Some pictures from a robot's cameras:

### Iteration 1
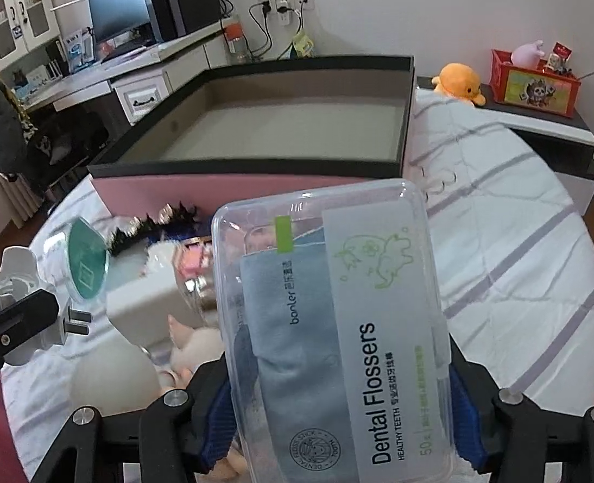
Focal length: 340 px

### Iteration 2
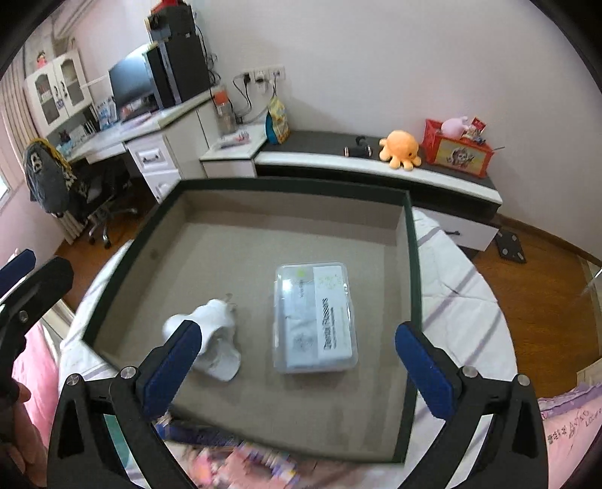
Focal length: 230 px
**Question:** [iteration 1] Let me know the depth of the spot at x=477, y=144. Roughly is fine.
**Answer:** ~0.27 m


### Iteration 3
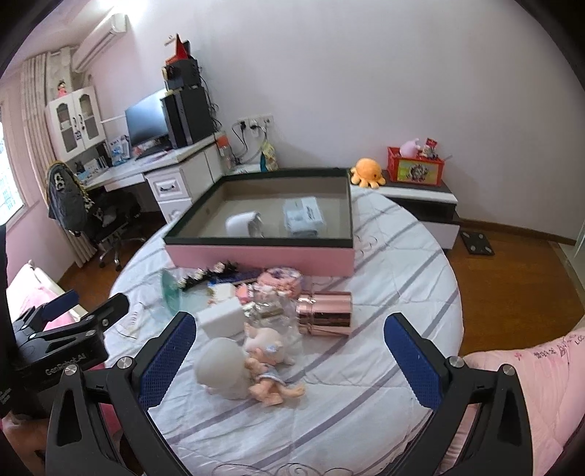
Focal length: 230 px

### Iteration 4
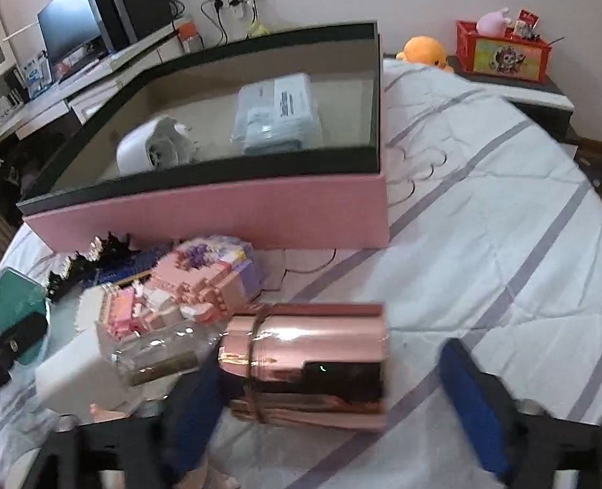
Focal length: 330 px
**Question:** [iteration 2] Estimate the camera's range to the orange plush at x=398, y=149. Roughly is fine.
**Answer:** ~0.82 m


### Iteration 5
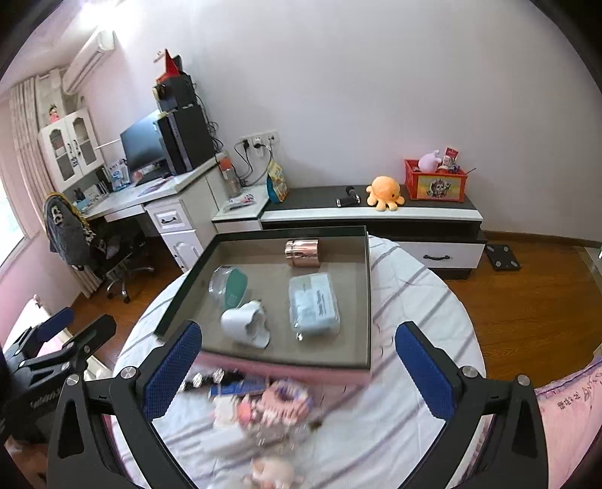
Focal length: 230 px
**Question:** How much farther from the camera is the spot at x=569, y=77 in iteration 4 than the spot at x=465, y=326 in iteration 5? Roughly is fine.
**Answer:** 0.68 m

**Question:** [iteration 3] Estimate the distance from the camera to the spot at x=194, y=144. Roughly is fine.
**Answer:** ~1.17 m

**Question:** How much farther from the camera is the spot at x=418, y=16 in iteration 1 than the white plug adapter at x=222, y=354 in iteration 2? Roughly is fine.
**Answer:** 0.86 m

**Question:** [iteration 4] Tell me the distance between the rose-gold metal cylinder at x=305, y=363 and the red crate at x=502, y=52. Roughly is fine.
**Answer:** ~1.20 m

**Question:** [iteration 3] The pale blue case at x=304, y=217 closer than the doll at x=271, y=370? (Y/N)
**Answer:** N

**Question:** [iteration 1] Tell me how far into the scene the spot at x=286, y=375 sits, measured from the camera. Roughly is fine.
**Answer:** ~0.08 m

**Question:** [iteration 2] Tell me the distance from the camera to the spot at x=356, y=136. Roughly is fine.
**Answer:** ~1.05 m

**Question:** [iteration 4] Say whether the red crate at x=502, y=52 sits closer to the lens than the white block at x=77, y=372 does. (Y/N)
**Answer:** N

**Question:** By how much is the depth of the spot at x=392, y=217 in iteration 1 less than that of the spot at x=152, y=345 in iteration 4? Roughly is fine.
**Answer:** 0.04 m

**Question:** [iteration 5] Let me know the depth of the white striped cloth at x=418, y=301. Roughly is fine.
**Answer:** ~0.29 m

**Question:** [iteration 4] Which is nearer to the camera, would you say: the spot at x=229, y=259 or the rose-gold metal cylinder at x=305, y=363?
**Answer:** The rose-gold metal cylinder at x=305, y=363

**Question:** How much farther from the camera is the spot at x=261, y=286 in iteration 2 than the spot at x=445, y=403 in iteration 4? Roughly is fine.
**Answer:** 0.12 m

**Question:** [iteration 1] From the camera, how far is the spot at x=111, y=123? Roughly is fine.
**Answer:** ~2.03 m

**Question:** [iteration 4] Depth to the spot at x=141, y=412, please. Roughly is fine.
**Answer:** ~0.07 m

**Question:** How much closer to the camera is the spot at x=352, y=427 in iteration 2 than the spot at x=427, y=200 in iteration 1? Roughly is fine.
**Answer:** 0.10 m

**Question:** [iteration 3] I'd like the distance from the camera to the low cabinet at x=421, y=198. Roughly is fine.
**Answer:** ~1.01 m

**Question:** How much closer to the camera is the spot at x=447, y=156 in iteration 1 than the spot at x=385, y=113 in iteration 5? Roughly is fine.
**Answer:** 0.74 m

